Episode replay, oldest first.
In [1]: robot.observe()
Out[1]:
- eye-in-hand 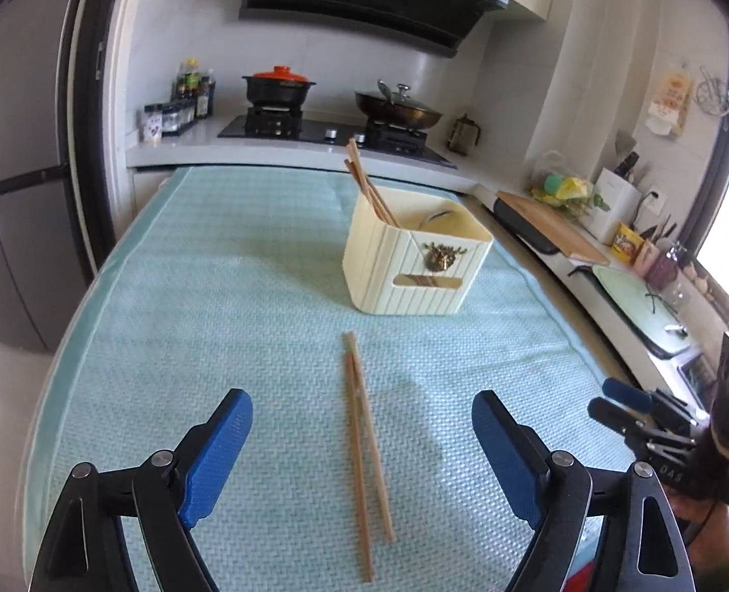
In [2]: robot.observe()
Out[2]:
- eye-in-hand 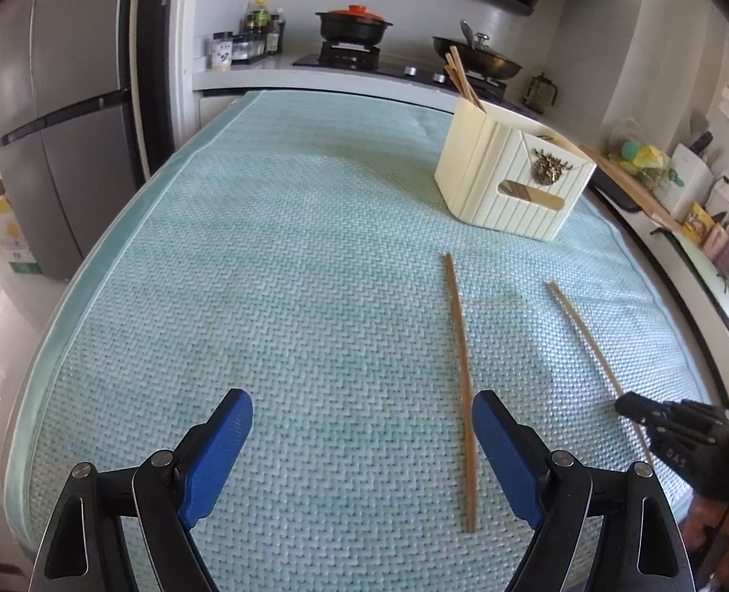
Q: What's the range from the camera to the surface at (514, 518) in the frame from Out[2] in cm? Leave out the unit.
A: 14
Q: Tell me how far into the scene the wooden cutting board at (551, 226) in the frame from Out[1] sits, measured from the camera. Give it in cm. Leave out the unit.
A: 68
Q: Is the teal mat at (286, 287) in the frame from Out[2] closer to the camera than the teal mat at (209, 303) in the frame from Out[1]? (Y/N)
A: Y
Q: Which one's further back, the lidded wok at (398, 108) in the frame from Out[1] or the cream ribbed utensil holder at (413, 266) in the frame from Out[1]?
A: lidded wok
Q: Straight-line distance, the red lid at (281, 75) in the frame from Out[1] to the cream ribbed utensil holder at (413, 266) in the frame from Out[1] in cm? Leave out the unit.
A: 86
